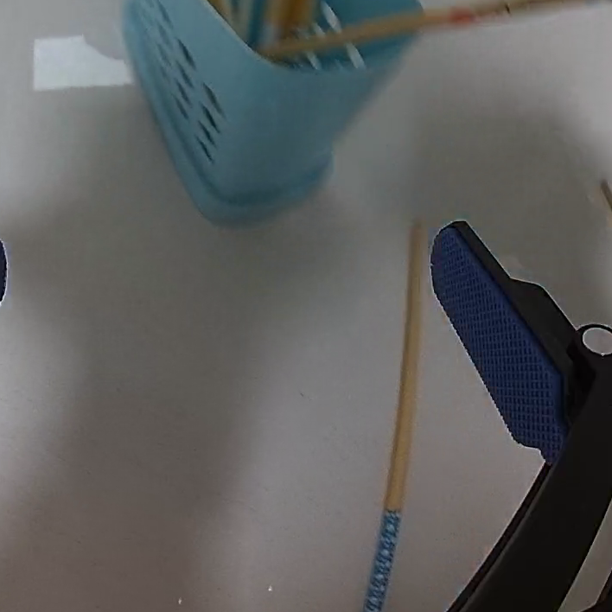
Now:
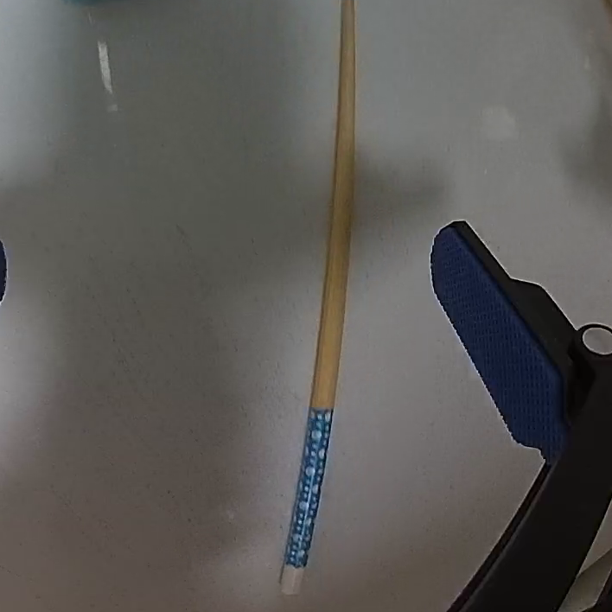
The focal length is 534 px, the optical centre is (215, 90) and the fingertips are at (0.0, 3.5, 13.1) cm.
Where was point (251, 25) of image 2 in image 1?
[347, 246]
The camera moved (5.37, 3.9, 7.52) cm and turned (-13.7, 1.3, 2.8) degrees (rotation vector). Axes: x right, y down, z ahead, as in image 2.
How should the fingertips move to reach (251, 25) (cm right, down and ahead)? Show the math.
Same point in image 1: (347, 246)
Lens distortion: too large to triangulate
Depth ≈ 21.4 cm
Right of the camera = (x - centre x) · depth / focal length = (251 - 215) · 21.4 / 534 = 1.4 cm
Down from the camera = (y - centre y) · depth / focal length = (25 - 90) · 21.4 / 534 = -2.6 cm
Offset = (right, down, depth) - fingertips = (1.4, -2.6, 21.4) - (0.0, 3.5, 13.1) = (1.4, -6.1, 8.3) cm
Would the fingertips close on that exact spot? no
